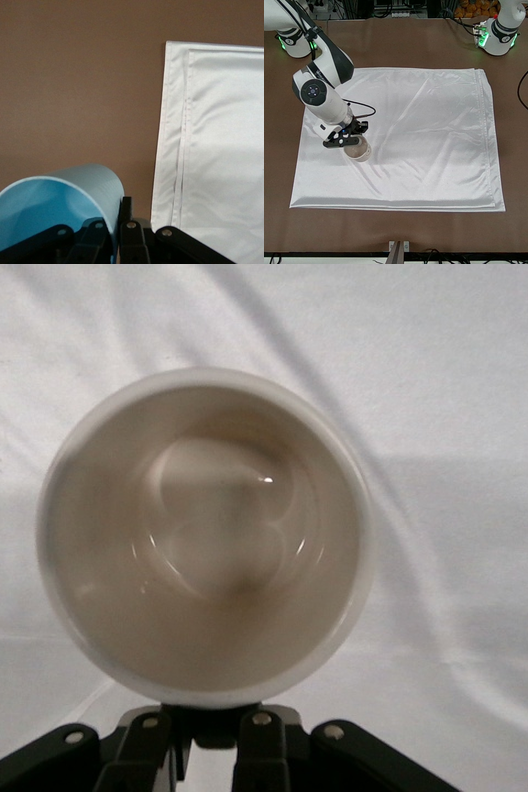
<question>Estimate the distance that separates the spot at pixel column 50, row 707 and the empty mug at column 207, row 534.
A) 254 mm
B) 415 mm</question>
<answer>A</answer>
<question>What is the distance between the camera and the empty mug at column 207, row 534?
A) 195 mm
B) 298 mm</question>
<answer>A</answer>
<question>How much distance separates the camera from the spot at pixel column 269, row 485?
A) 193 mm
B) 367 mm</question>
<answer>A</answer>
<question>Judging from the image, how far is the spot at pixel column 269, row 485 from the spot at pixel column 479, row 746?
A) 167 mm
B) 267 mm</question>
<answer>B</answer>
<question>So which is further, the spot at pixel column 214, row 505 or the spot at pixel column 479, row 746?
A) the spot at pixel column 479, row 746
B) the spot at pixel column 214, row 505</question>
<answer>A</answer>
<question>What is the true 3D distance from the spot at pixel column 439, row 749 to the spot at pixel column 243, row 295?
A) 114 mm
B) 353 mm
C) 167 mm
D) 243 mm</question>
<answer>B</answer>
